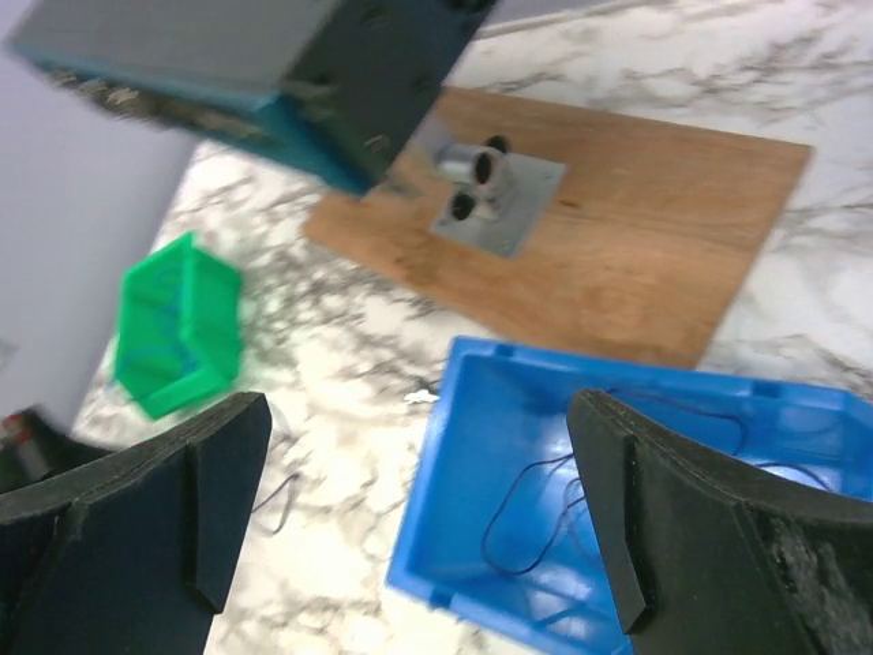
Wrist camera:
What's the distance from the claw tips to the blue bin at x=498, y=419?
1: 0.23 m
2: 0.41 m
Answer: 1
